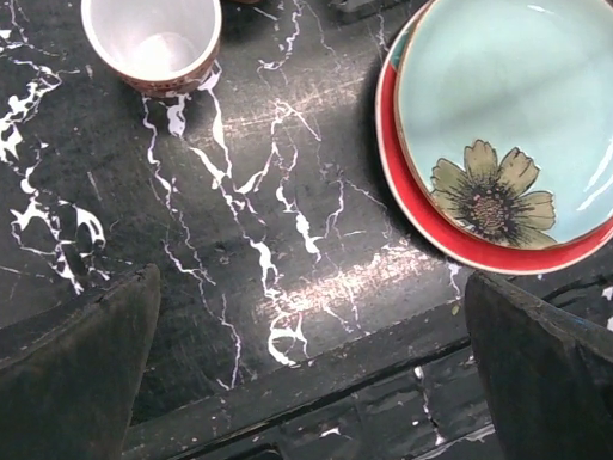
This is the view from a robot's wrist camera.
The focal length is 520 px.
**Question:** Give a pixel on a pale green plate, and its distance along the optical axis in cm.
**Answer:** [527, 93], 36.7cm

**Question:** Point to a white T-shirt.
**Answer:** I don't see a white T-shirt.

